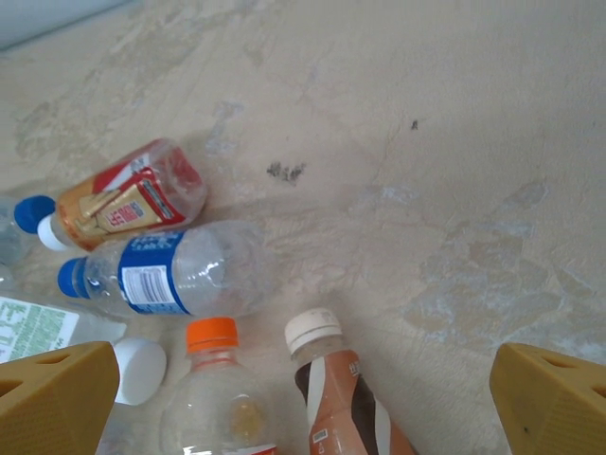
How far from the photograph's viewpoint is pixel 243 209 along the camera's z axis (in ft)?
0.94

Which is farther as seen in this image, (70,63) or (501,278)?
(70,63)

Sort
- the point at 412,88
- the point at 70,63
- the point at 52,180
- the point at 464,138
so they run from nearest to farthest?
1. the point at 464,138
2. the point at 412,88
3. the point at 52,180
4. the point at 70,63

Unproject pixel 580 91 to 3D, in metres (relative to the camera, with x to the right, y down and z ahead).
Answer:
(0.178, -0.085, 0.235)

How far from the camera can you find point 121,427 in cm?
25.2

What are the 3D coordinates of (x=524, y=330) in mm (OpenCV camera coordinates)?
(121, 57, 200)

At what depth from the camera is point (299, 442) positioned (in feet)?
0.71

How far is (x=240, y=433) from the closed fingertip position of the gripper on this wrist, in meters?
0.12

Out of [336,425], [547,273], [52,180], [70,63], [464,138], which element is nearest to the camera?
[336,425]

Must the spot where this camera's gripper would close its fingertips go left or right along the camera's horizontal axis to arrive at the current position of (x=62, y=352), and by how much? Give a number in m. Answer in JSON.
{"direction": "left", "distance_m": 0.055}

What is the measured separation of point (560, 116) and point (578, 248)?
88 millimetres

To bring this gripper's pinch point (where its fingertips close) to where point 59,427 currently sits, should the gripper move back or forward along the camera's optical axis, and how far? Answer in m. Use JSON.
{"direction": "back", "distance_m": 0.019}

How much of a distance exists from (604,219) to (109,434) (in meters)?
0.33

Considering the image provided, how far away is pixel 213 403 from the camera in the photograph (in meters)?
0.20

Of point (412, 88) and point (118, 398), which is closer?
point (118, 398)

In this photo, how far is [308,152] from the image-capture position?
28.7 cm

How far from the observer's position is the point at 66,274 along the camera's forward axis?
26.2 centimetres

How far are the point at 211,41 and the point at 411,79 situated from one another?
0.21 meters

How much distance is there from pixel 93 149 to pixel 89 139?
0.02 metres

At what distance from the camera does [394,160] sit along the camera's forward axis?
26.0 cm

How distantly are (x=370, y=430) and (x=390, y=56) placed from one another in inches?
10.32

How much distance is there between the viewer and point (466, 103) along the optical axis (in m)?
0.26

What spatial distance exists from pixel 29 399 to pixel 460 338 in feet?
0.66

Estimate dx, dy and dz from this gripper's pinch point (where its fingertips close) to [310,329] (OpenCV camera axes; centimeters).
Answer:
(0.4, 2.4, 11.2)

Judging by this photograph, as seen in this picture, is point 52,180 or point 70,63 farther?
point 70,63

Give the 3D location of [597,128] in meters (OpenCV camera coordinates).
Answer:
(0.179, -0.058, 0.224)

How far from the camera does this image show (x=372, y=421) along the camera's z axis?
0.17m
